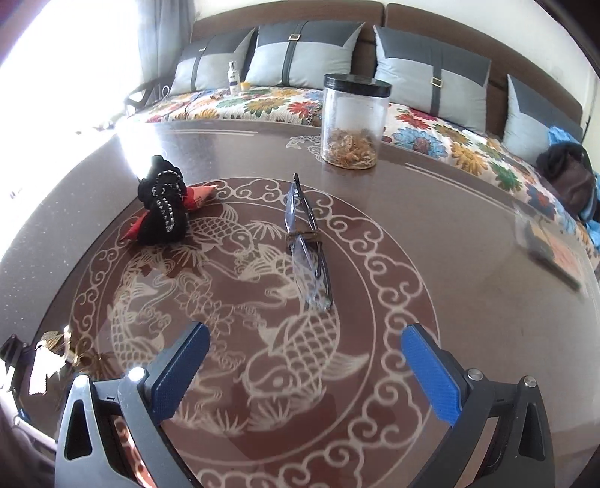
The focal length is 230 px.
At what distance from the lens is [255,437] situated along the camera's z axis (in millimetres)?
109

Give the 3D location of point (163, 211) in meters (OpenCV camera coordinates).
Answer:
(-0.120, -0.039, 0.169)

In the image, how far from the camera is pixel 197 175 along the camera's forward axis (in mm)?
276

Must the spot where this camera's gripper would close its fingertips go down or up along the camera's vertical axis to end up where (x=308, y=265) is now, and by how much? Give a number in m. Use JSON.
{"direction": "up", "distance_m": 0.031}

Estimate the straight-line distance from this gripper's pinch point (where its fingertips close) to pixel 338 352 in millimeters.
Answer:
39

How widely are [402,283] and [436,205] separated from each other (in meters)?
0.133

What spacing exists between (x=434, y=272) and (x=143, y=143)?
0.593m

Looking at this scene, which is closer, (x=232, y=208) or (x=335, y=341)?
(x=335, y=341)

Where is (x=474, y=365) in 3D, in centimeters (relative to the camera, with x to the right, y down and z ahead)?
(13.4, 8.5, 13.1)

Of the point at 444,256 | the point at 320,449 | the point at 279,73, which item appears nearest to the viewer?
the point at 320,449

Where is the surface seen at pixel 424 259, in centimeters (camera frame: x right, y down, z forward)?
(11.1, 0.2, 19.4)

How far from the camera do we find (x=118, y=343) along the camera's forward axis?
13.7 cm

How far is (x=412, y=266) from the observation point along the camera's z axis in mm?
189

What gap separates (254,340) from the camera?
5.92 inches

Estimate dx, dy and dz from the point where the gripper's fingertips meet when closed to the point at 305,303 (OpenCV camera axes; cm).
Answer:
(0.0, -0.3, 3.9)

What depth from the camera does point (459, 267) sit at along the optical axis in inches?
7.38

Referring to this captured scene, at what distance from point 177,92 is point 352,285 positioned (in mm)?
1611

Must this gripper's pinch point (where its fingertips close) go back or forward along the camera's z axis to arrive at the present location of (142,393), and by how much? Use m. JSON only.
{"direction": "back", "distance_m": 0.075}

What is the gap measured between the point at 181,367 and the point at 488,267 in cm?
27.2

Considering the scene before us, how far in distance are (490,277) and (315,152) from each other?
0.902 feet

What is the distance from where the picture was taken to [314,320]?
16.0 centimetres

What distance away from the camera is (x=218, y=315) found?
0.160m

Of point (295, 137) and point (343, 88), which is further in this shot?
point (295, 137)

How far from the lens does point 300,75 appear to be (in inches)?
32.08

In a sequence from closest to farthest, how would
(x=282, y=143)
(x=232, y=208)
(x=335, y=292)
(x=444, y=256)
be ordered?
1. (x=335, y=292)
2. (x=444, y=256)
3. (x=232, y=208)
4. (x=282, y=143)

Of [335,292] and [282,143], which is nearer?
[335,292]

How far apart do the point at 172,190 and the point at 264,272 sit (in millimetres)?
117
